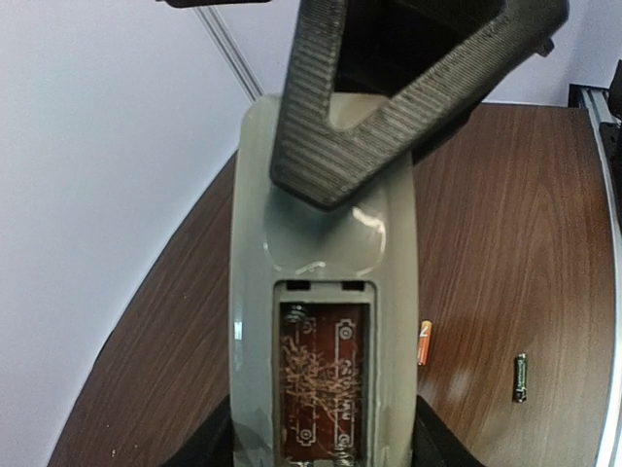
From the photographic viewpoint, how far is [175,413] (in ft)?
1.17

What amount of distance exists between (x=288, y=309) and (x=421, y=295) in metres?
0.28

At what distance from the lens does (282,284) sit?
7.4cm

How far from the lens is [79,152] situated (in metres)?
0.45

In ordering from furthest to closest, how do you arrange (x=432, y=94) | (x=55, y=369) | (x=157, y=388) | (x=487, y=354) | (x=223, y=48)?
1. (x=223, y=48)
2. (x=55, y=369)
3. (x=157, y=388)
4. (x=487, y=354)
5. (x=432, y=94)

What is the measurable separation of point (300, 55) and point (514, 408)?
300 mm

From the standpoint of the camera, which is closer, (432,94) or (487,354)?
(432,94)

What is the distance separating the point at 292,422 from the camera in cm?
7.8

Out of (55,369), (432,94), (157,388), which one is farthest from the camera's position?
(55,369)

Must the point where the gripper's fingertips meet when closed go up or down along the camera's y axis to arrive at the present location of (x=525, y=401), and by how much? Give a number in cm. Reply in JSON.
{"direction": "down", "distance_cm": 8.3}

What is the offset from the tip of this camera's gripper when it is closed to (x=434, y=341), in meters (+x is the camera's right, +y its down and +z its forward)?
(0.111, 0.043, 0.202)

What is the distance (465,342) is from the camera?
0.28 meters

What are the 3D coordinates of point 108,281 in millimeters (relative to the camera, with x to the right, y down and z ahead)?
(-396, 72, 525)

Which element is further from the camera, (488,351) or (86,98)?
(86,98)

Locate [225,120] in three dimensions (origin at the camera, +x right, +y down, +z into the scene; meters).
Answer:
(-0.220, -0.289, 0.712)

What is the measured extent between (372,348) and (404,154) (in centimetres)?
4.4

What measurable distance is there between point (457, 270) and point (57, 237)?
608mm

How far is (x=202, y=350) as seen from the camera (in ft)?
1.32

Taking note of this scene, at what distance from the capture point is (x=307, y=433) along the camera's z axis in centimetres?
7.7

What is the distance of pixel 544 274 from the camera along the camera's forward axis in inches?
11.14

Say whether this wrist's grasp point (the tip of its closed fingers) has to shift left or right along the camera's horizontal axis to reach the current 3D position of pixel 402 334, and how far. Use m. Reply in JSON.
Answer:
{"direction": "right", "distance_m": 0.018}

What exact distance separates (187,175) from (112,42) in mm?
324

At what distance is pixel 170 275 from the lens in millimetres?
530

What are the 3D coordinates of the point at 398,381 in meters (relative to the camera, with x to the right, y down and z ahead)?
(0.019, 0.032, 0.071)

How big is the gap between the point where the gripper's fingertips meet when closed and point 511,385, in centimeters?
23.6

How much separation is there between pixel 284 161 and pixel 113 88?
2.036 feet

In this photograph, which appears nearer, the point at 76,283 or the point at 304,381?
the point at 304,381
